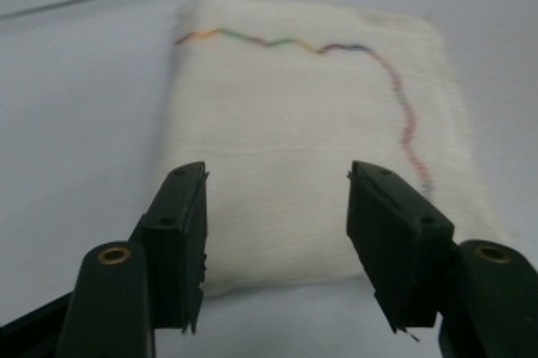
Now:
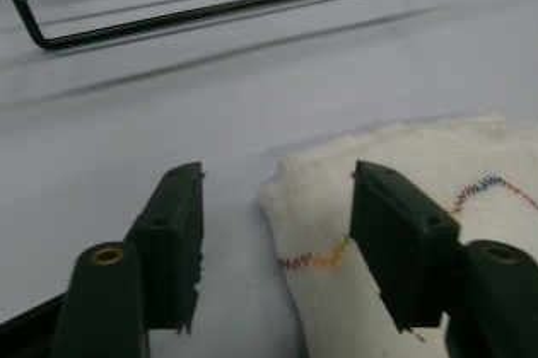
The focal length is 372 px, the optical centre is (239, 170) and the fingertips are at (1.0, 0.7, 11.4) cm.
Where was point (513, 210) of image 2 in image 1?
[368, 74]
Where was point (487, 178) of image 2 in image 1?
[356, 45]
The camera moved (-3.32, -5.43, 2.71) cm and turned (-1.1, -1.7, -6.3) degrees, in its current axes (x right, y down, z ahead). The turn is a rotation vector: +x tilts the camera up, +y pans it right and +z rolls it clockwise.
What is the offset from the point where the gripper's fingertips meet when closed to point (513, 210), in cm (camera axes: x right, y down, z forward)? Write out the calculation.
Match in image 1: (368, 74)
Lens distortion: small
Without the rotation = (368, 74) rotated by (1.1, 1.7, 6.3) degrees = (391, 81)
Shift in y = 81 − 210 = -129 px
Pixels from centre = 81 − 170 = -89 px
Depth = (focal length × move down − pixels from centre × move ahead) ÷ shift = (372 × (-5.43) − (-89) × 2.71) ÷ (-129) = (-2019.96 − (-241.19)) ÷ (-129) = -1778.77 ÷ (-129) = 13.8 cm
Right of the camera = (x − centre x) × depth ÷ focal length = (513 − 239) × 13.8 ÷ 372 = 10.2 cm
Down from the camera = (y − centre y) × depth ÷ focal length = (210 − 170) × 13.8 ÷ 372 = 1.5 cm
From the fingertips = (right, down, depth) − fingertips = (10.2, 1.5, 13.8) − (1.0, 0.7, 11.4) = (9.2, 0.8, 2.4) cm
Between the fingers? no
